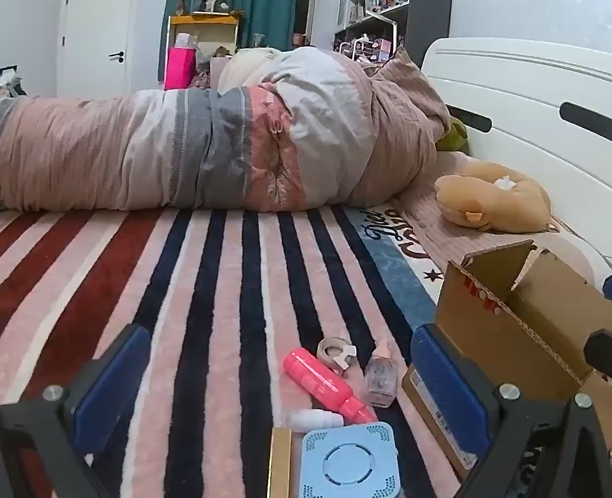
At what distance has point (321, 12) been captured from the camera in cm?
231.4

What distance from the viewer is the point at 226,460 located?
22.2cm

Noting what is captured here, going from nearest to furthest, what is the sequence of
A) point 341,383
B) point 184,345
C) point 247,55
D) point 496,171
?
point 341,383, point 184,345, point 496,171, point 247,55

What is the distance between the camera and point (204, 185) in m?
0.572

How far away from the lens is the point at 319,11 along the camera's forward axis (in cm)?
230.4

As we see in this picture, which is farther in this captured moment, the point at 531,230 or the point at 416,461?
the point at 531,230

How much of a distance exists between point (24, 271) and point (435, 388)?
1.826 ft

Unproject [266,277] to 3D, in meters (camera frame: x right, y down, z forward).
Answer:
(-0.060, 0.044, 0.472)

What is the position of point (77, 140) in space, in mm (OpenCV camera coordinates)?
(-422, -199, 434)

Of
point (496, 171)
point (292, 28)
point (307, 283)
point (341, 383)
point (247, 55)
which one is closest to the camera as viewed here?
point (341, 383)

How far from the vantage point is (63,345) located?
0.271 m

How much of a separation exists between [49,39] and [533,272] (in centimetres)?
376.3

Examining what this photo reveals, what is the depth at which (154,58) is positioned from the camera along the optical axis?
228.2 centimetres

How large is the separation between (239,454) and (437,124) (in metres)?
0.780

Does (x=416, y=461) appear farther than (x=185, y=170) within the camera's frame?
No

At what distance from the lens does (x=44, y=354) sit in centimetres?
24.9

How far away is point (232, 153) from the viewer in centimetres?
56.3

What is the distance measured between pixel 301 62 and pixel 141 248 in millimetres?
501

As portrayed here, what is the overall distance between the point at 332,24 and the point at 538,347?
312.1 centimetres

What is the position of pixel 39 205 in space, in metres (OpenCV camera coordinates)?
(-0.559, -0.086, 0.470)

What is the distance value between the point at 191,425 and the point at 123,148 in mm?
488

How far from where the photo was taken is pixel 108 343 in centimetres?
29.8

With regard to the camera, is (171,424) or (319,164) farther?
(319,164)
